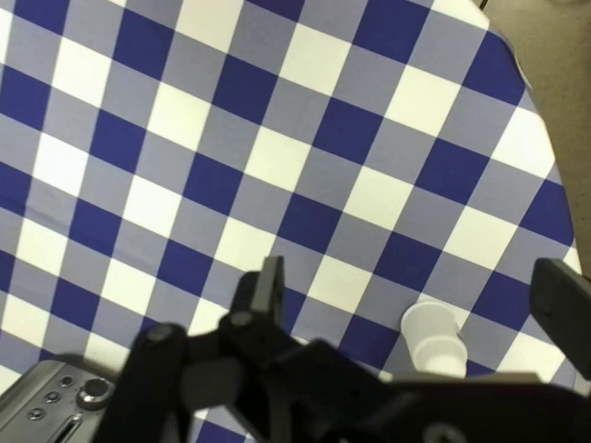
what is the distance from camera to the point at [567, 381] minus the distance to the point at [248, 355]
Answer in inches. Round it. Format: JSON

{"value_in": 10}

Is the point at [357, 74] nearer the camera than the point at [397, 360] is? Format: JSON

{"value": true}

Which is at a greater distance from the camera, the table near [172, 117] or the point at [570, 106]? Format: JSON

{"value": "point at [570, 106]"}

